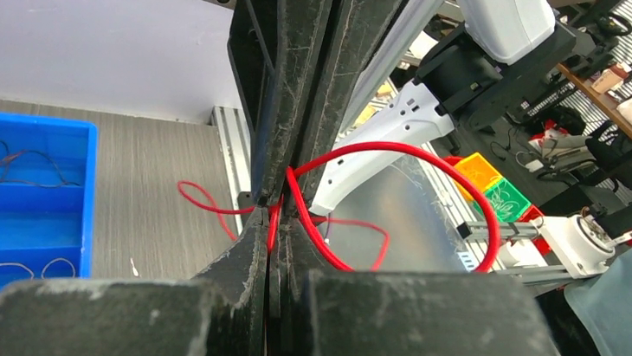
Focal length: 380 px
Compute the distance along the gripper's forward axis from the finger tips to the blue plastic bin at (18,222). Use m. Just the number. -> 0.164
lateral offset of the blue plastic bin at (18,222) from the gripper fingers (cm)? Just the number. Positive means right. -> -32.2
